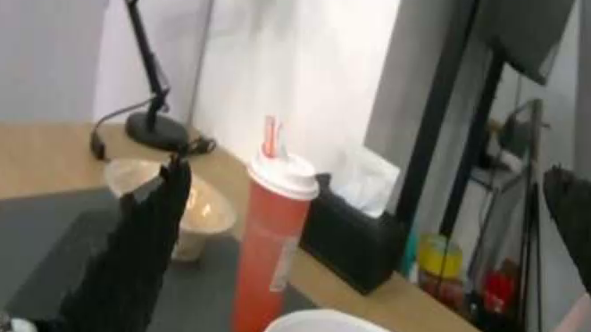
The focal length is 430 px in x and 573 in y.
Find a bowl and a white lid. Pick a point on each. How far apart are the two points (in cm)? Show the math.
Bowl: at (210, 214), depth ≈ 70.6 cm
White lid: at (287, 174), depth ≈ 51.6 cm
Gap in the image plane ≈ 15.5 cm
Depth gap = 70.6 - 51.6 = 19.0 cm
Total distance = √(gap in the image plane² + depth gap²) = √(15.5² + 19.0²) = 24.5 cm
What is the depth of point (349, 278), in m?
0.807
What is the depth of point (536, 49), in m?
1.142
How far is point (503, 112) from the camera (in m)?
2.678
